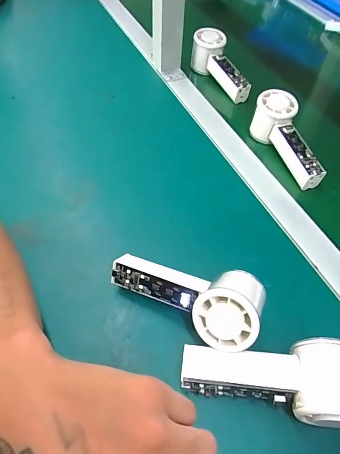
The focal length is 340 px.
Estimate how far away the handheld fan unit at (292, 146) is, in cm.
47.3
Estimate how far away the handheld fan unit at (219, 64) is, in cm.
58.0
